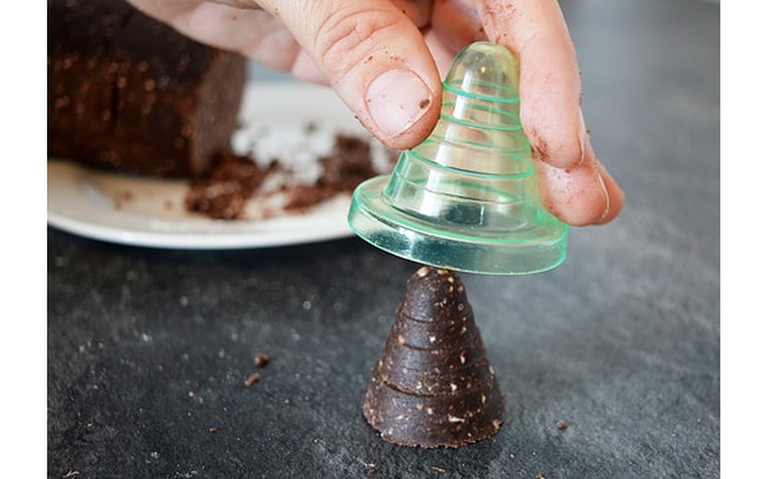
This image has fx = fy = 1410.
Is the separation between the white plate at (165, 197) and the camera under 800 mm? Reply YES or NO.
YES
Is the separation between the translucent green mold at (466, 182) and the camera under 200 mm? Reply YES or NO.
NO
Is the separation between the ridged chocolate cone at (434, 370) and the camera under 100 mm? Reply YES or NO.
NO
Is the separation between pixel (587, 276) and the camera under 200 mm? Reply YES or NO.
NO
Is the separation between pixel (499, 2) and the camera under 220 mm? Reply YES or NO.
NO
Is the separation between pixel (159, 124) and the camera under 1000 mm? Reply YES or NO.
YES
